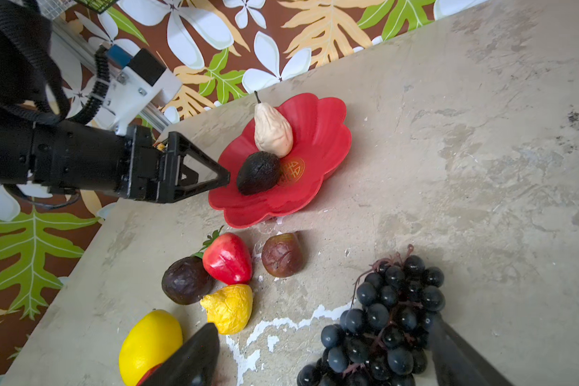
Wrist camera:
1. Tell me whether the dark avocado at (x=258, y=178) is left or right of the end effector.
From what I can see, left.
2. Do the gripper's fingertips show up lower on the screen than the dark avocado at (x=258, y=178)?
Yes.
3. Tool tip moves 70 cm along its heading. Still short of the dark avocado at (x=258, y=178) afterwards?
no
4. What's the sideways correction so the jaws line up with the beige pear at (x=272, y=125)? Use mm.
That's 77 mm to the left.
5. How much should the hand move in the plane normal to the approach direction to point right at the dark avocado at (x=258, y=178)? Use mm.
Move 98 mm to the left and 52 mm down.
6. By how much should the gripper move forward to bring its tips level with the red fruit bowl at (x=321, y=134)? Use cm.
35.1 cm.
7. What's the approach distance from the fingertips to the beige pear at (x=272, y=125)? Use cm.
Still 33.8 cm.
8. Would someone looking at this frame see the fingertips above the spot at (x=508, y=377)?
Yes.
